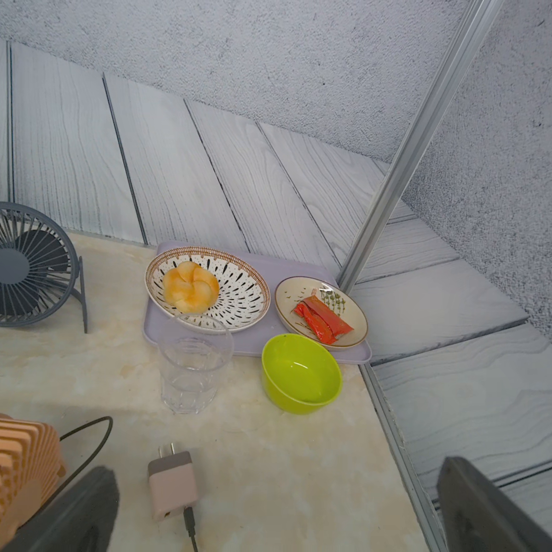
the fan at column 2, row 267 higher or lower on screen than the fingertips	Higher
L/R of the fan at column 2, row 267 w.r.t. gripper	Left
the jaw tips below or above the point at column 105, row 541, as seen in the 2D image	Above
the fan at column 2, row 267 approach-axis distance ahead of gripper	9.6 in
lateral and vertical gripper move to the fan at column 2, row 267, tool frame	11.1 in to the left, 1.4 in down
